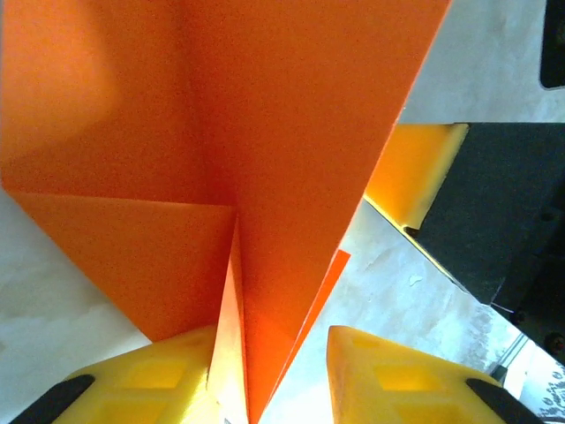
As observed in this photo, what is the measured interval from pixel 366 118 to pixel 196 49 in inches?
1.81

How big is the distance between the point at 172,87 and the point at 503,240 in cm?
10.3

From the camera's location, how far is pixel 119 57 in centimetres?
7.6

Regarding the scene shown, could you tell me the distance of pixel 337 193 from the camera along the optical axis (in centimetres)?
7.6

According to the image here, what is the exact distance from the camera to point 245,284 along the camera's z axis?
102 millimetres

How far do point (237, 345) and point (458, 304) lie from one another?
238 millimetres

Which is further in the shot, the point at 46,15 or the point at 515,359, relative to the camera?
the point at 515,359

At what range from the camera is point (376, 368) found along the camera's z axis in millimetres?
69

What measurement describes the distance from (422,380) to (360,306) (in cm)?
10.7

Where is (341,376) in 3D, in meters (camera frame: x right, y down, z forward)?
(0.014, 0.036, 0.076)

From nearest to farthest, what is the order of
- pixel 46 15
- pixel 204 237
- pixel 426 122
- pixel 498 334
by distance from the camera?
pixel 46 15 → pixel 204 237 → pixel 426 122 → pixel 498 334

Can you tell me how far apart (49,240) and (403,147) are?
97mm

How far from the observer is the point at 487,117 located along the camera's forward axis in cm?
21.7

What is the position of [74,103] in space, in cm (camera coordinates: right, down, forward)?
(-4.3, -2.4, 7.3)

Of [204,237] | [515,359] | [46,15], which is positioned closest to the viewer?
[46,15]

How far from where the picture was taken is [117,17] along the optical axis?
0.074m

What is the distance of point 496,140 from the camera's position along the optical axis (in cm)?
9.6

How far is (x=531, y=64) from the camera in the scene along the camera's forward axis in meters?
0.243

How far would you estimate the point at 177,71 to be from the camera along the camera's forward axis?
85 mm

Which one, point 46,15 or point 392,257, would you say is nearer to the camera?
point 46,15

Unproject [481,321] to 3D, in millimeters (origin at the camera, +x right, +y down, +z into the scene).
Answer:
(201, 104, 337)
